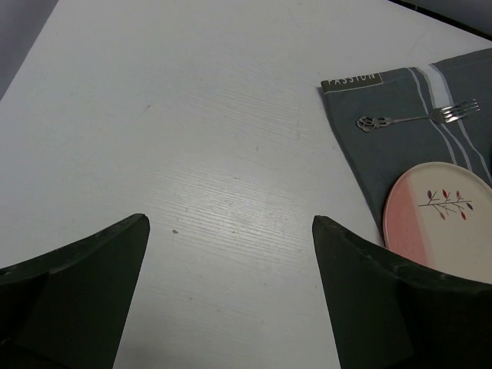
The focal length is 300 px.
For it to be horizontally centred in the picture, the plate at pixel (438,211) would have to travel to the left.
The way the plate at pixel (438,211) must go, vertically in the frame, to land at the placemat at pixel (381,154) is up.
Side of the gripper the placemat at pixel (381,154) is on (as seen in the image): right
